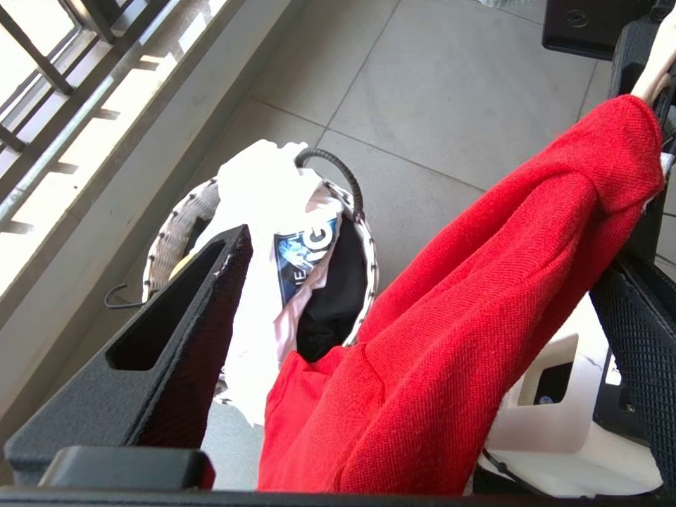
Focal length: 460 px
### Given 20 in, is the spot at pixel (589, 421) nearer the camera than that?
Yep.

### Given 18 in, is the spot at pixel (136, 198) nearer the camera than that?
Nope.

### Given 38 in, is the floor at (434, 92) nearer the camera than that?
Nope.

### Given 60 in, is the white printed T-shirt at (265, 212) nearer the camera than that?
Yep.

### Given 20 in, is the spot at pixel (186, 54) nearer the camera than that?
Nope.

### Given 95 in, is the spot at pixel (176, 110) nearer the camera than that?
Yep.

